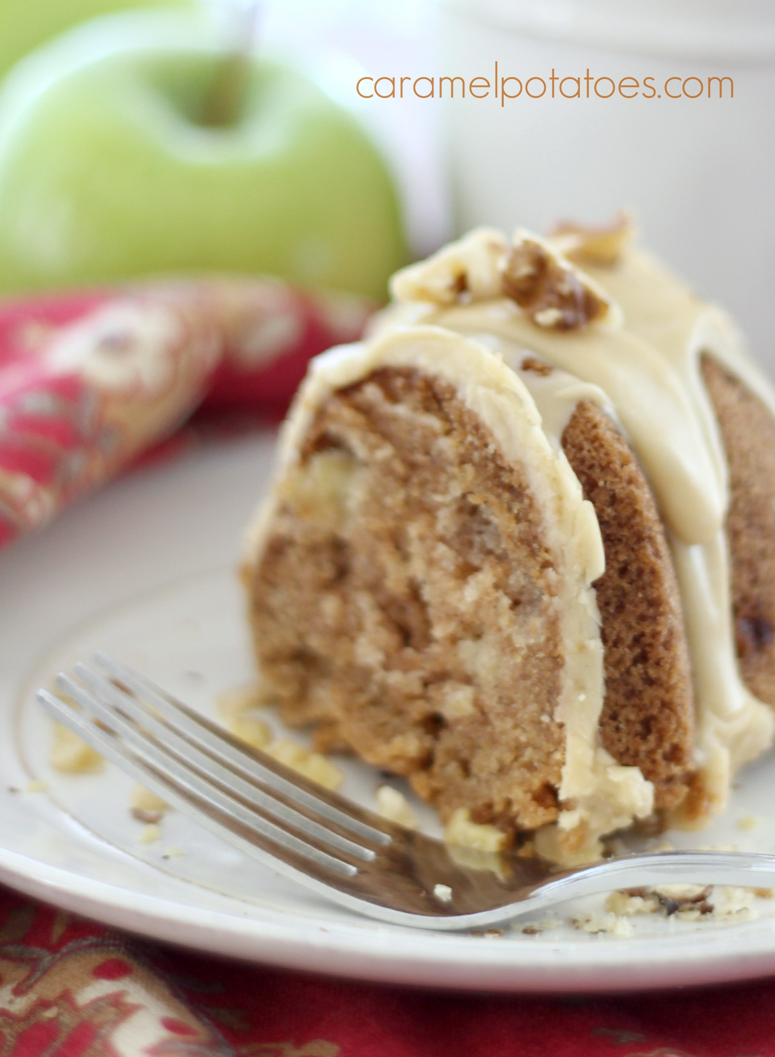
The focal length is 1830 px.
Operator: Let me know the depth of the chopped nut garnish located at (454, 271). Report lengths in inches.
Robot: 10 inches
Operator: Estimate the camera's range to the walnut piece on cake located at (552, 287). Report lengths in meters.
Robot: 0.26 meters
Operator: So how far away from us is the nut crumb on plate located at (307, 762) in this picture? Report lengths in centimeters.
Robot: 27 centimeters
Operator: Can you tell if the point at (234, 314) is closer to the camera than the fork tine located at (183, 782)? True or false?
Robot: false
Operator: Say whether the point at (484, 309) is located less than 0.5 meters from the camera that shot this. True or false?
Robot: true
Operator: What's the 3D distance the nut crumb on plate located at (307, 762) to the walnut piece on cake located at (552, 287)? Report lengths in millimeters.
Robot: 78 millimeters
